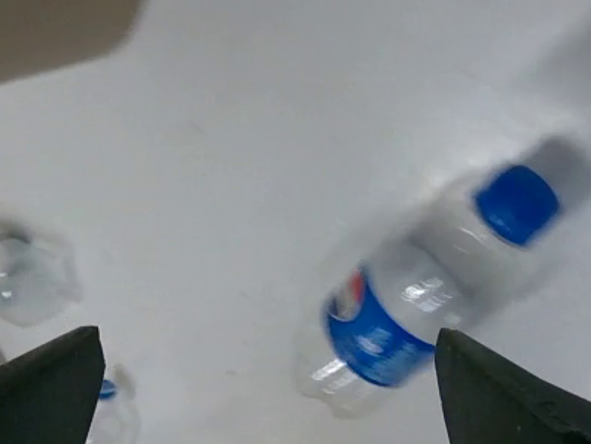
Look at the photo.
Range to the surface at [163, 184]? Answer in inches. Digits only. 16.2
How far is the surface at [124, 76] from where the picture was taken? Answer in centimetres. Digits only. 40.1
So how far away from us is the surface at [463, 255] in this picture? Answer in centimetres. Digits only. 28.3
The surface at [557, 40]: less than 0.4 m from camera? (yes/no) Yes.
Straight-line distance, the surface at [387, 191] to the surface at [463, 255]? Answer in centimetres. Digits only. 4.9
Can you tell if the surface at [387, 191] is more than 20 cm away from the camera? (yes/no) Yes.
